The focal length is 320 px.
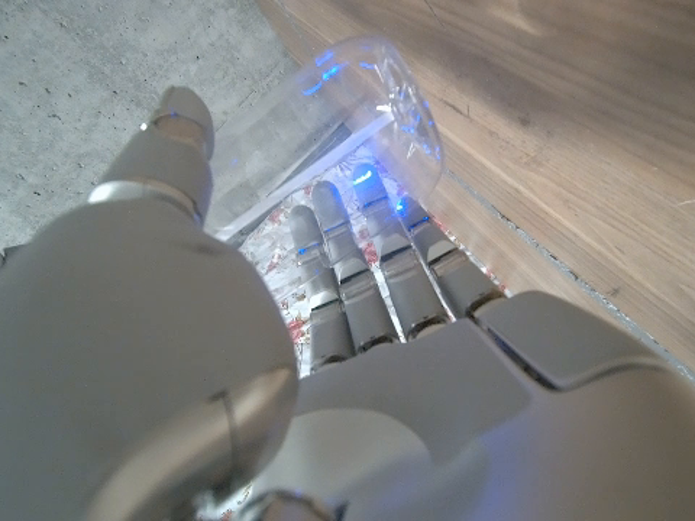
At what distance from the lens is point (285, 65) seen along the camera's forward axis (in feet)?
2.563

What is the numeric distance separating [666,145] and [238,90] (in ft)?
2.642

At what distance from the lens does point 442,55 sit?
0.213 metres

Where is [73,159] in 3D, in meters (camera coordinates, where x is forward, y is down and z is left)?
(0.694, -0.184, 0.546)

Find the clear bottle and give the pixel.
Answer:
[340,123]

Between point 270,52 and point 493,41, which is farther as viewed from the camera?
point 270,52

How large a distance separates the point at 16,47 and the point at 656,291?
872mm

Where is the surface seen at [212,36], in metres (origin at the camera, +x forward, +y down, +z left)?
(0.681, -0.412, 0.269)

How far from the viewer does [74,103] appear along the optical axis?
0.642 metres

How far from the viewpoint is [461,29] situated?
178 millimetres

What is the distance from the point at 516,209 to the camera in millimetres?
278

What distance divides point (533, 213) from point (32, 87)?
805 mm

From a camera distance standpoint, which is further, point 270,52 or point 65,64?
point 270,52

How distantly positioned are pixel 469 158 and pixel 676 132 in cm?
18.2

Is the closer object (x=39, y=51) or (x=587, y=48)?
(x=587, y=48)

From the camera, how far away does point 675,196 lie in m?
0.130

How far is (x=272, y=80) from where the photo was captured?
2.578ft

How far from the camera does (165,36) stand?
646 mm
